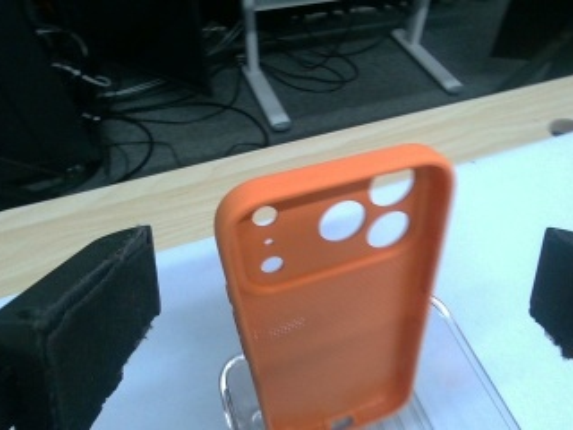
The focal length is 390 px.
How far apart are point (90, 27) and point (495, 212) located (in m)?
1.454

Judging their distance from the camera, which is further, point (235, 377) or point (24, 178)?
point (24, 178)

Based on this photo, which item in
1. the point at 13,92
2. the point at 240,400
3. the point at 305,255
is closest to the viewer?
the point at 305,255

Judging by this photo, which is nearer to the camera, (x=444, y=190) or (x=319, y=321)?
(x=444, y=190)

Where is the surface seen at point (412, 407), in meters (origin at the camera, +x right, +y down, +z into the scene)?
(0.069, 0.106, 0.208)

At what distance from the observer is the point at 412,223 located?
136mm

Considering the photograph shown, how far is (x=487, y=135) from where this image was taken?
380mm

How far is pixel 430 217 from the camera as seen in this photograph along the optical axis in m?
0.132

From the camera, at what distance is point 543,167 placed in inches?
12.63

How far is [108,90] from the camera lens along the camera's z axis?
1441 millimetres

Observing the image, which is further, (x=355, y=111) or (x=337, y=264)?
(x=355, y=111)

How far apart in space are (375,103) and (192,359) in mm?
1419

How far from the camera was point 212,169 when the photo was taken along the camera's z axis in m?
0.353

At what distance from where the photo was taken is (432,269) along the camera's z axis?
0.467 feet

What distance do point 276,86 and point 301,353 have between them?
1.516 metres

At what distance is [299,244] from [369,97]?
1.500 m

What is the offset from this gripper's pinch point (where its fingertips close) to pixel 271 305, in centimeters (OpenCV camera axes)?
(-2.2, 2.4, 2.2)

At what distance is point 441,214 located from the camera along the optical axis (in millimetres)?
129

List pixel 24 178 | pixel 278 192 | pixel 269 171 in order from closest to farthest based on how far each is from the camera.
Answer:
1. pixel 278 192
2. pixel 269 171
3. pixel 24 178

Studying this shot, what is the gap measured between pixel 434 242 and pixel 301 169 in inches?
2.29

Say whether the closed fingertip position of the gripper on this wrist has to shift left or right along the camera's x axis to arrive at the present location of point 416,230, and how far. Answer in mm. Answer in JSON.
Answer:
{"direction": "right", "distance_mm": 30}

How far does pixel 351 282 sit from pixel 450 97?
158.8 cm

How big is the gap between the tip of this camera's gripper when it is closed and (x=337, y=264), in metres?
0.026

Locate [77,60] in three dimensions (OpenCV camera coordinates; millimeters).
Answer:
(-664, -495, 1276)

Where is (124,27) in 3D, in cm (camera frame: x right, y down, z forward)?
(-52.1, -60.4, 128.0)

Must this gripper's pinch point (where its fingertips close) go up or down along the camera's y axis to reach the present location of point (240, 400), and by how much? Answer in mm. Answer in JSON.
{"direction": "down", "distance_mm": 96}

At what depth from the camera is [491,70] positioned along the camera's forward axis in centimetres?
164.1
